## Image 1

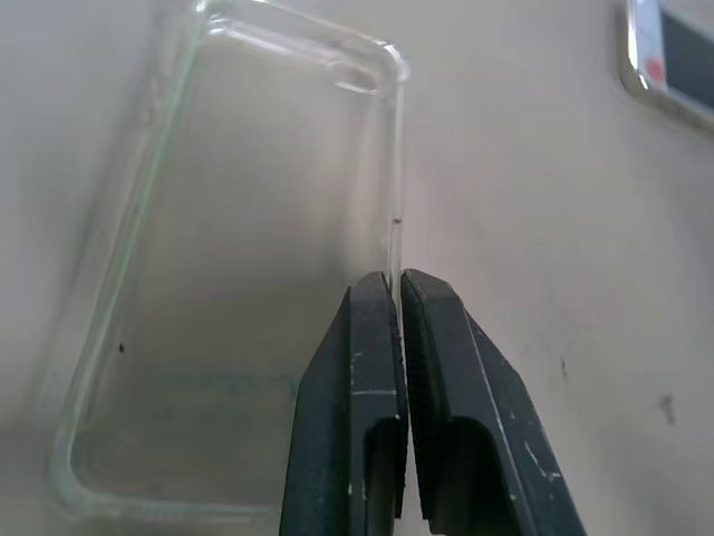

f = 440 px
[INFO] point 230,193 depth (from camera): 107 millimeters
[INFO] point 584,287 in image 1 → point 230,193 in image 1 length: 104 millimeters
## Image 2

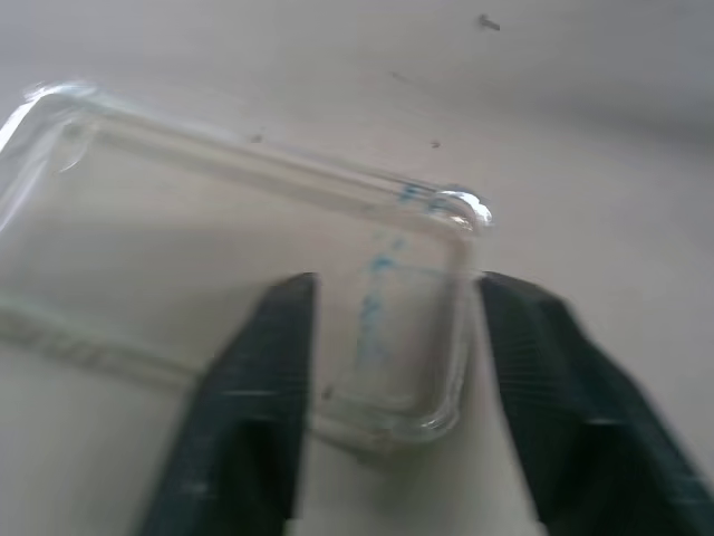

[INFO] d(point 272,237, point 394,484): 64 millimeters
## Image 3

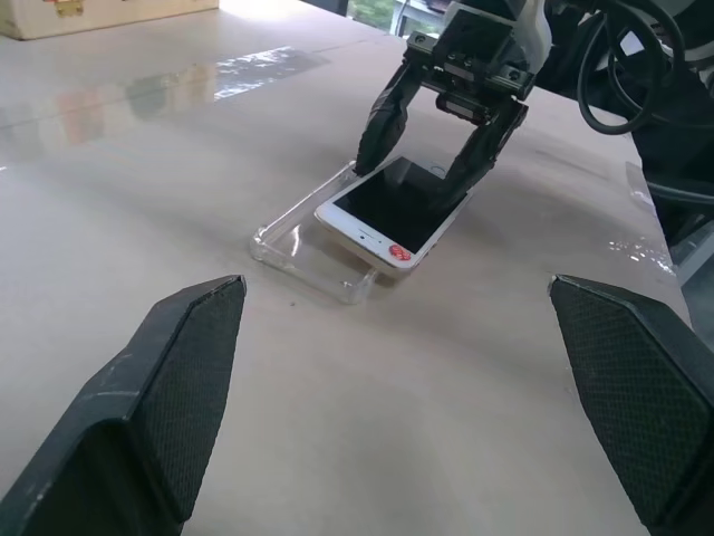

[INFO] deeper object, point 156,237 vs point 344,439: point 156,237
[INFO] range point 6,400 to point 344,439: 93 millimeters
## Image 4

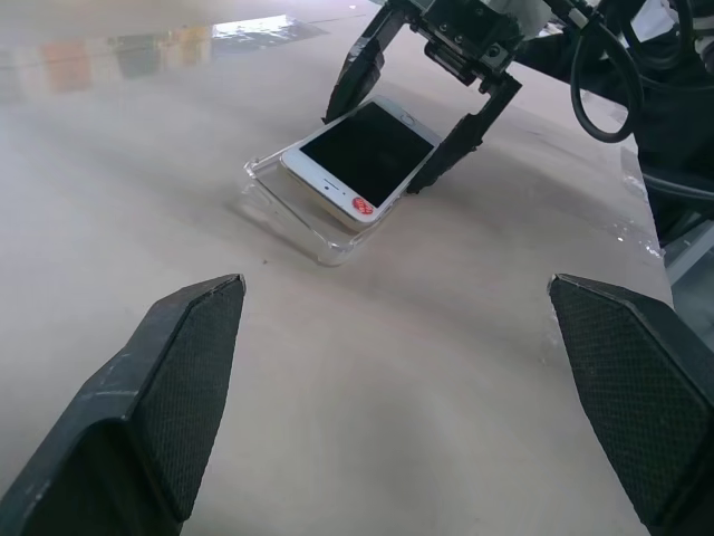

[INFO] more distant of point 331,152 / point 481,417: point 331,152
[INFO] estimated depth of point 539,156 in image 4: 354 millimeters
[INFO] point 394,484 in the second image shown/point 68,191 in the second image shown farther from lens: point 68,191 in the second image shown
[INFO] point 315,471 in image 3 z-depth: 123 millimeters
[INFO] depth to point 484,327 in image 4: 178 millimeters
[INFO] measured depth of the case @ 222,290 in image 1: 99 millimeters
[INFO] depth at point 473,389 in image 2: 108 millimeters
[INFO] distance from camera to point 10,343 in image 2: 98 millimeters
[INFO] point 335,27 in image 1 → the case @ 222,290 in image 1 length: 85 millimeters
